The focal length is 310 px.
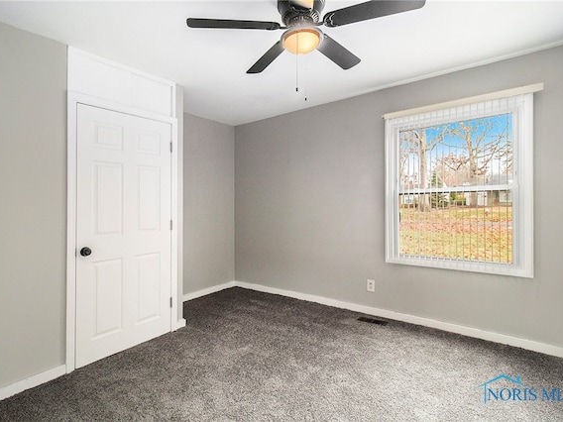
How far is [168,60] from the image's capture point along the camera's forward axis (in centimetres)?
263

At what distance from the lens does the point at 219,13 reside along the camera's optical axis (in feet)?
6.61

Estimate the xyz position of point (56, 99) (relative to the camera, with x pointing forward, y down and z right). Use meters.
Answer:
(2.25, -0.83, -1.69)

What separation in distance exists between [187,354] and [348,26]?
111 inches

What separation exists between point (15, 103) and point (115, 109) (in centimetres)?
69

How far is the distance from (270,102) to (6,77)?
8.14 ft

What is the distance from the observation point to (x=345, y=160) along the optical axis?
3676 mm

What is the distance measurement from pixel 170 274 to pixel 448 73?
334 centimetres

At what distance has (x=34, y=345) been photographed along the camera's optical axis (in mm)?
2117

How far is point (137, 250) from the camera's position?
2772 mm

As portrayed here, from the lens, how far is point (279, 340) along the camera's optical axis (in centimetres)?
284

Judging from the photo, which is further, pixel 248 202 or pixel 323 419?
pixel 248 202

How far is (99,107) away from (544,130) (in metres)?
3.62

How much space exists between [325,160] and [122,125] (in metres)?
2.28

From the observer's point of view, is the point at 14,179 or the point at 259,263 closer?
the point at 14,179

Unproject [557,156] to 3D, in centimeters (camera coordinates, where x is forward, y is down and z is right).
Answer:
(251, -43, 218)

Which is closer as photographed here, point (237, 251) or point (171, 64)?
point (171, 64)

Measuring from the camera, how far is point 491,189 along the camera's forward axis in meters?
2.77

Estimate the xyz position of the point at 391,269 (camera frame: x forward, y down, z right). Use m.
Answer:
(3.35, 0.63, 1.17)

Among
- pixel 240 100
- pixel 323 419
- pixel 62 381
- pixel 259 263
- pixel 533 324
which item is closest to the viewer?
pixel 323 419

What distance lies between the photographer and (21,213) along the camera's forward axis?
2.05 meters

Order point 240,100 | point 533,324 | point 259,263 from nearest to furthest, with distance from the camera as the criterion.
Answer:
point 533,324
point 240,100
point 259,263

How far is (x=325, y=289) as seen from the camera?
388 centimetres
